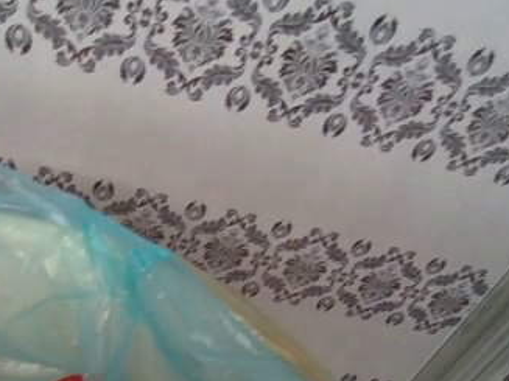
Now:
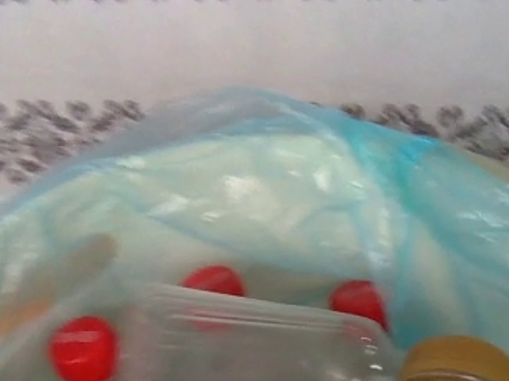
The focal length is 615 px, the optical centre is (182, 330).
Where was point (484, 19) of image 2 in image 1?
[232, 130]
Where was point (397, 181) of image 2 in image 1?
[126, 286]
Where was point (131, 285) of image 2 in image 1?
out of view
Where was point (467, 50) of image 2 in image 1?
[215, 154]
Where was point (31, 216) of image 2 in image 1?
out of view
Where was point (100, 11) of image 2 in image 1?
out of view
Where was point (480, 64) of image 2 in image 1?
[225, 169]
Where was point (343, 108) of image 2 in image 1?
[95, 183]
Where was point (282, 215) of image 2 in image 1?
[3, 300]
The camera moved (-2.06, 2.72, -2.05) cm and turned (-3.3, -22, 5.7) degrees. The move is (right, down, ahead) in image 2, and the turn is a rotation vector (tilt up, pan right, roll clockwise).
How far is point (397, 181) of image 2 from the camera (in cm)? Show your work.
Same point in image 1: (126, 286)
Lens distortion: small
Without the rotation = (126, 286) rotated by (3.3, 22, -5.7) degrees = (361, 241)
Shift in y = 241 - 181 = 60 px
Pixels from centre = 241 - 330 = -89 px
Depth = (focal length * move down - pixels from centre * move ahead) / shift = (615 * 2.72 - (-89) * (-2.05)) / 60 = (1672.8 - 182.45) / 60 = 1490.35 / 60 = 24.8 cm
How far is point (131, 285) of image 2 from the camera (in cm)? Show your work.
Same point in image 1: out of view, so can't triangulate
Depth ~ 29.1 cm
